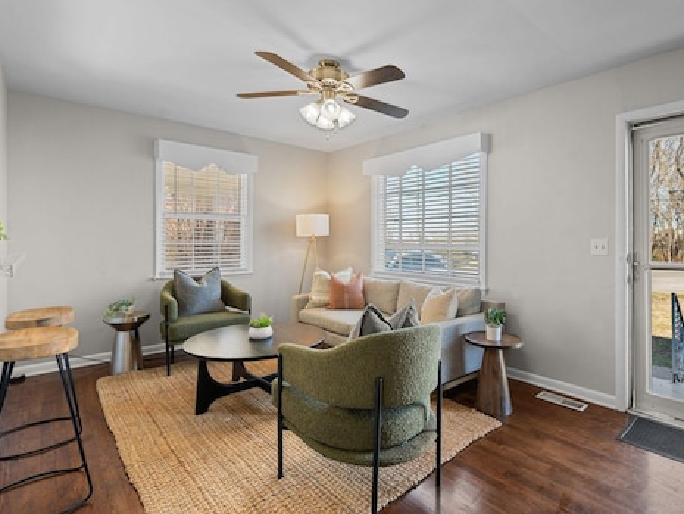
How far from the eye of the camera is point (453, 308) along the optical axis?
3.37m

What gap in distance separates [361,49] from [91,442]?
2904 mm

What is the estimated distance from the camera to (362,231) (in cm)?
520

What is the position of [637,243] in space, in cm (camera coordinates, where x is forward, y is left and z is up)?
(271, -212, 9)

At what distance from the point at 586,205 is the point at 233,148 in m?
3.79

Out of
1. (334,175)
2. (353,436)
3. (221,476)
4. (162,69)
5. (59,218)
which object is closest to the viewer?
(353,436)

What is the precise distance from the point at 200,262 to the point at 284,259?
1011mm

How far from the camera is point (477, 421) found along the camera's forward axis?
2674 millimetres

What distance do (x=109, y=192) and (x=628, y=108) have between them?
4564 mm

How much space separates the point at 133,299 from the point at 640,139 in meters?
4.66

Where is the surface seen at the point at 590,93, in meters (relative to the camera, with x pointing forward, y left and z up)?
(2.84, -1.87, 1.22)

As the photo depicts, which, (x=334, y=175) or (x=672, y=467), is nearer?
(x=672, y=467)

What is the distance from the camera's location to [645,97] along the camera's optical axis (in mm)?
2546

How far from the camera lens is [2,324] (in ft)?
11.2

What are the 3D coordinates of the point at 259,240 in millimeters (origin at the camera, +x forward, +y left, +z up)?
(5183, 969, 206)

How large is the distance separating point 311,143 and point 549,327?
3.55 metres

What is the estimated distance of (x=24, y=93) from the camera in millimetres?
3885

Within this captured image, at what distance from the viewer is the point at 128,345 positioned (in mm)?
3850

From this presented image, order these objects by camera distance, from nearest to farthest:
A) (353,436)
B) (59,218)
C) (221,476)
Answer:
(353,436) < (221,476) < (59,218)

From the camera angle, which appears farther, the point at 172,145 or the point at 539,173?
the point at 172,145

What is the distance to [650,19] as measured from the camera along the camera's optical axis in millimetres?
2097

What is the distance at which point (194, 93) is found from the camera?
3665mm

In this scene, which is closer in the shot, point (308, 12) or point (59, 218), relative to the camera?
point (308, 12)
